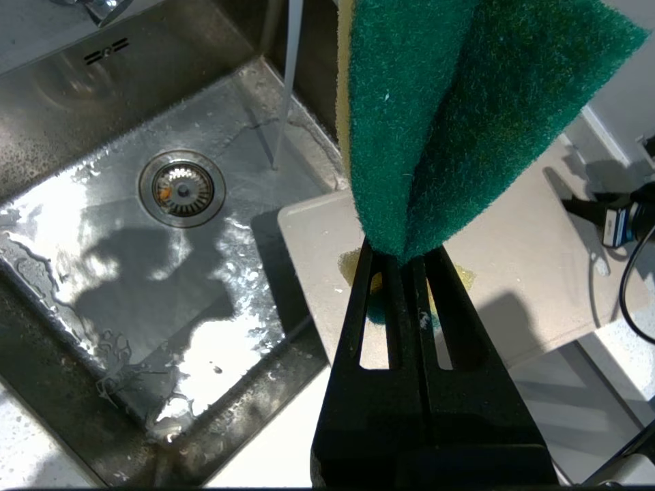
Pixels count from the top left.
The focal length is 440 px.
> Tell which is farther away: the surface at [95, 275] or the surface at [588, 313].
The surface at [95, 275]
> Tell which is farther away: the surface at [54, 425] or the surface at [284, 270].
The surface at [284, 270]
> Tell which is farther away: the surface at [235, 346] or the surface at [587, 219].
The surface at [235, 346]
